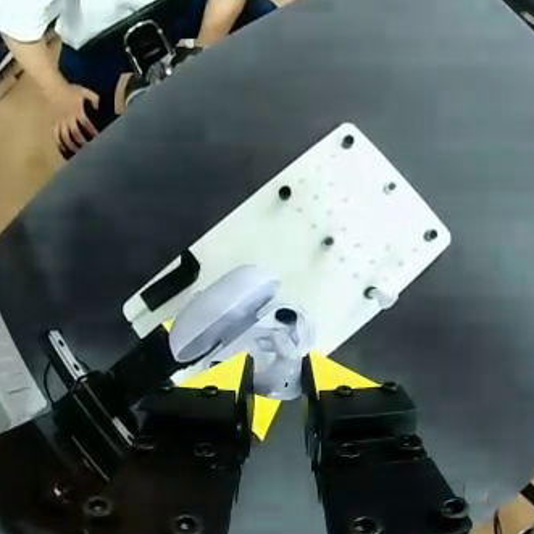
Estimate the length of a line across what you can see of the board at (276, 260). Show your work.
Real size ≈ 15.8 cm
Edges: (235, 210), (343, 340)
Size in pixels = √((343 − 235)² + (340 − 210)²) = 169 px
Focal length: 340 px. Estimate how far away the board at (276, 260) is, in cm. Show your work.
Distance from the camera = focal length × real size ÷ size in pixels = 340 × 15.8 ÷ 169 = 31.8 cm
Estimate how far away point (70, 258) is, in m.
0.326
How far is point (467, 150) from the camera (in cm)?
33.0
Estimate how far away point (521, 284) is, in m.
0.306
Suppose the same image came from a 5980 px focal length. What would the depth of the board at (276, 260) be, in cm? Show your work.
Distance from the camera = focal length × real size ÷ size in pixels = 5980 × 15.8 ÷ 169 = 559.1 cm
